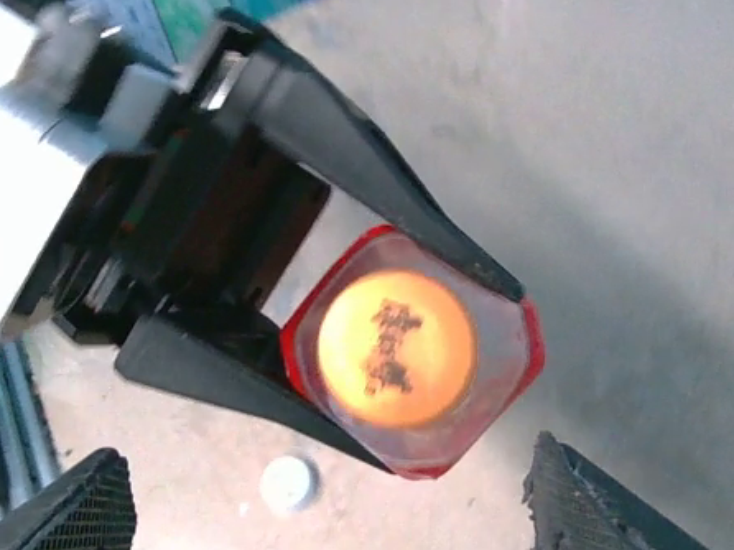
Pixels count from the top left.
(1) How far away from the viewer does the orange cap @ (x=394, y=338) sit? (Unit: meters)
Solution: around 0.116 meters
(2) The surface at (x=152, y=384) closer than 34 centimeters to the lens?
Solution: yes
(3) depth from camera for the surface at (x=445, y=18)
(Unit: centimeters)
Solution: around 62.8 centimeters
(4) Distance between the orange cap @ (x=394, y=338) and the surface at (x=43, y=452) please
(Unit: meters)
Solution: around 0.384 meters
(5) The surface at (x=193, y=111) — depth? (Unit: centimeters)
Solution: around 16.5 centimeters
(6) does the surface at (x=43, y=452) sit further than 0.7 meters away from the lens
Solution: no
